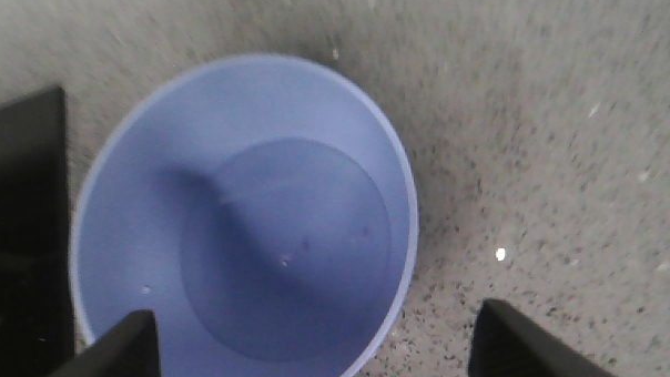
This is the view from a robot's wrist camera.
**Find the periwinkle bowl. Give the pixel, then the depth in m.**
column 247, row 241, 0.287 metres

